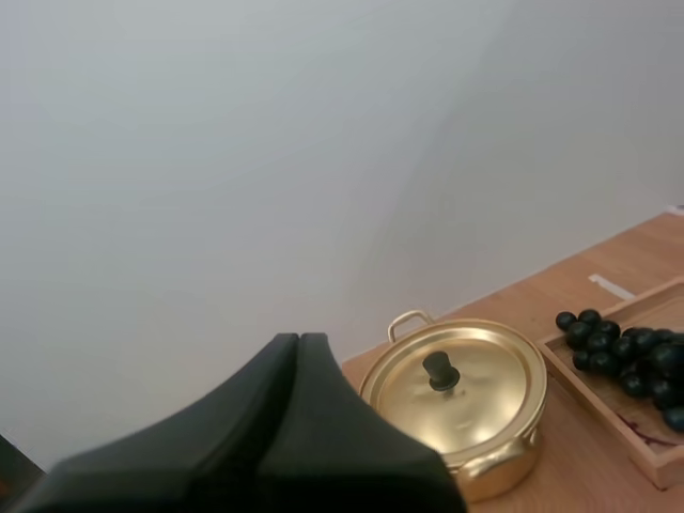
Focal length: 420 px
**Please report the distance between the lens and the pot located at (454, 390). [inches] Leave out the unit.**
13.9

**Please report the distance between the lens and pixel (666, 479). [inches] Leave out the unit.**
11.4

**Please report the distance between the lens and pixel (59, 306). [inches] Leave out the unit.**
19.9

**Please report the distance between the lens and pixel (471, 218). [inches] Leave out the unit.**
21.2

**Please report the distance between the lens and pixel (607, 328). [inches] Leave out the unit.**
15.1

